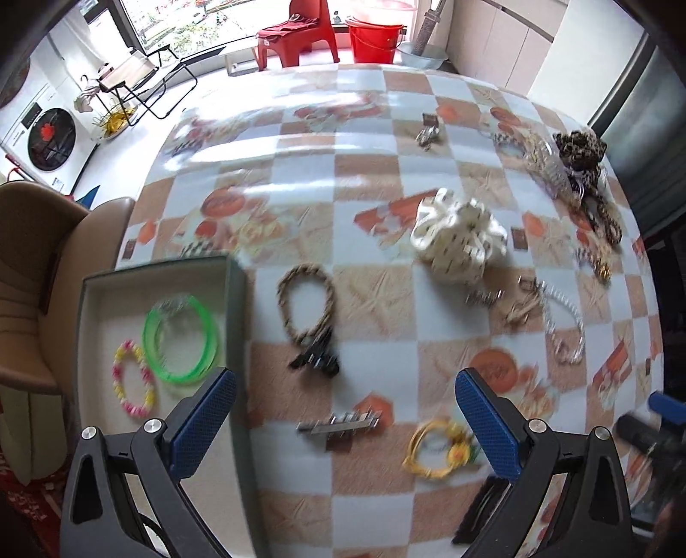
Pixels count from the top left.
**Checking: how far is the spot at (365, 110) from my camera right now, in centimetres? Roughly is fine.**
About 27 centimetres.

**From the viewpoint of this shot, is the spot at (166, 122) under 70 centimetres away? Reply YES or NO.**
NO

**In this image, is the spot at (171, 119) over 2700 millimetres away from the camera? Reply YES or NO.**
NO

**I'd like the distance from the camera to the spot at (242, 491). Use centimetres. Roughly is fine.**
The depth is 14 centimetres.

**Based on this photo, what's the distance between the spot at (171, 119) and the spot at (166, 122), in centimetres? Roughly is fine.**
I get 3 centimetres.

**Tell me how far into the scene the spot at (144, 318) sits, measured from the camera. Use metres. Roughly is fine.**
Roughly 0.20 metres.

